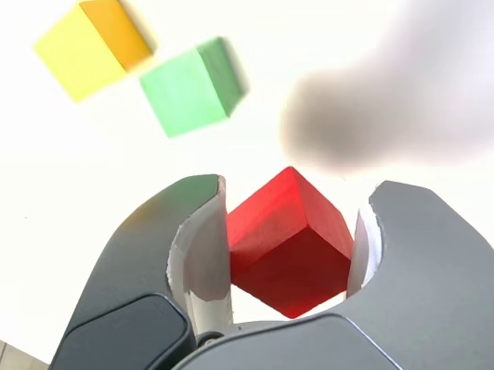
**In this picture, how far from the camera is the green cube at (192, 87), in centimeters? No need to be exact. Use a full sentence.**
The camera is separated from the green cube at (192, 87) by 19 cm.

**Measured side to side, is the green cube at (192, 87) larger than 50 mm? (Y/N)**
N

